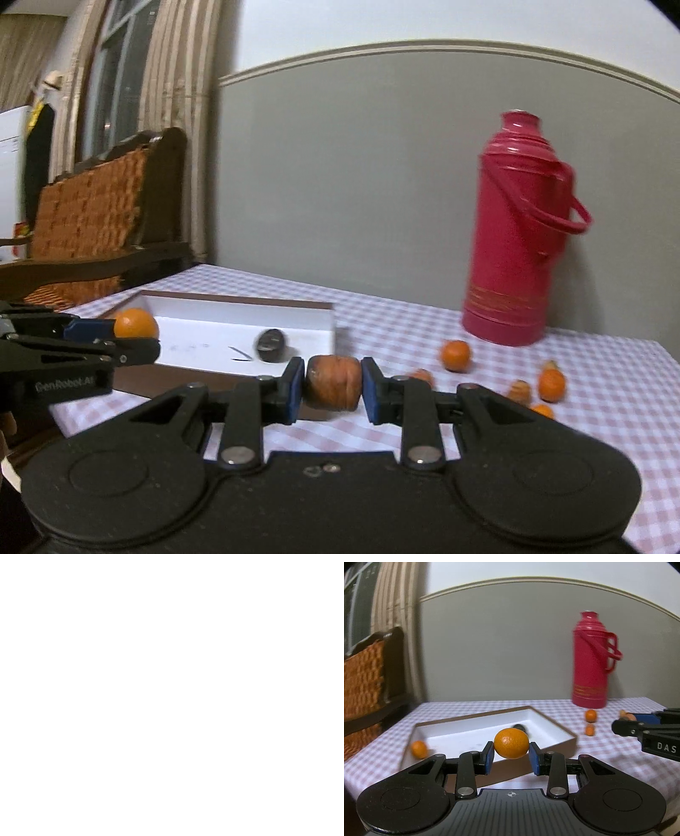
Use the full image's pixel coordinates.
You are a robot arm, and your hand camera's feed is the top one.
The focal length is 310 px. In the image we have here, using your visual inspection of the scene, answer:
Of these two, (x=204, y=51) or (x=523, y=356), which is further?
(x=204, y=51)

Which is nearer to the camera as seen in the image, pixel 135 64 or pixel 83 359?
pixel 83 359

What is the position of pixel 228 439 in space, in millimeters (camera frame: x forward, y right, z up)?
(62, -23, -33)

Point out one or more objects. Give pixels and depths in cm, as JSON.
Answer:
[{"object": "brown fruit", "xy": [333, 382], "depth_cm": 12.5}, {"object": "dark fruit", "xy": [272, 339], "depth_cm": 37.9}]

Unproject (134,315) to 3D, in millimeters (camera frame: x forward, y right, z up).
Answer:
(203, -148, -20)

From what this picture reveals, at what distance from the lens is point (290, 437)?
0.256 metres

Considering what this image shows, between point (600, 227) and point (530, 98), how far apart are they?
11.01 inches

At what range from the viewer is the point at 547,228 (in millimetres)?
370

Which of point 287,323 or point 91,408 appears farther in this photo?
point 287,323

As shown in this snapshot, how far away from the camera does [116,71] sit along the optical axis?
4.246ft

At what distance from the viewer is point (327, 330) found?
46.4 centimetres

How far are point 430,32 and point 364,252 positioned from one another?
1.742ft

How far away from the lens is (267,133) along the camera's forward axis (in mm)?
717

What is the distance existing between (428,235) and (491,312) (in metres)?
0.224

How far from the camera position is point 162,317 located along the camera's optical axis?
468 millimetres

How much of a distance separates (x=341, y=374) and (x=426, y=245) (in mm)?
533

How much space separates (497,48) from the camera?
43.7 centimetres

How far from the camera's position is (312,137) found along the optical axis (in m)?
0.668
